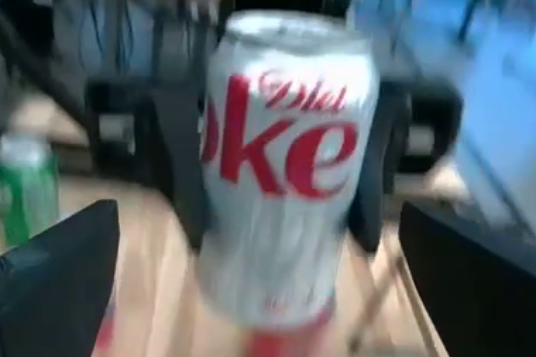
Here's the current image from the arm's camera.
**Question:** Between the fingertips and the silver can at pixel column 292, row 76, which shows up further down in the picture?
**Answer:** The fingertips.

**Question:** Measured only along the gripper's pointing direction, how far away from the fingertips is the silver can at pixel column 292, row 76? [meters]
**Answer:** Around 0.053m.

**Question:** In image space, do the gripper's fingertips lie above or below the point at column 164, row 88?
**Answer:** Below.

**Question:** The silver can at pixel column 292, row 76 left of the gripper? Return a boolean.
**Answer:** False

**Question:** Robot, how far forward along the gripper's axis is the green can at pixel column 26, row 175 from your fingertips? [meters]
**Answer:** Around 0.336m.

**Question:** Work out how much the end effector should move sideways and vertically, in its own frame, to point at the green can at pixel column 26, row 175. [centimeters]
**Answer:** Left by 22.1cm, down by 14.0cm.

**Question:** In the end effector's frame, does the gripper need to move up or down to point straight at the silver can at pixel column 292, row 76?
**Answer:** Up.

